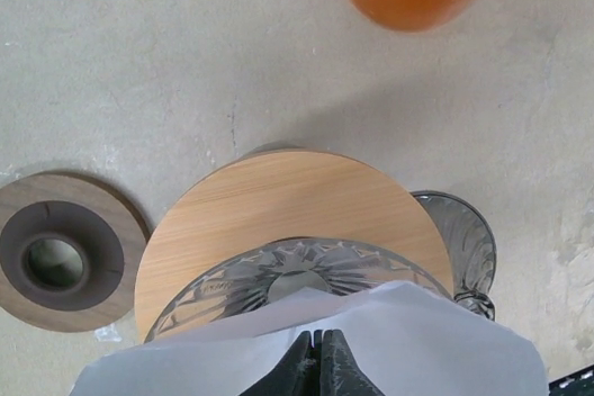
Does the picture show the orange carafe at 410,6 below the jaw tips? no
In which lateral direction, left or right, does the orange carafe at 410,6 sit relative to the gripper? right
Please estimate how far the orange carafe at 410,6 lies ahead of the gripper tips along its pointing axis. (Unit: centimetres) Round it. approx. 21 cm
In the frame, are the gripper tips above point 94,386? yes
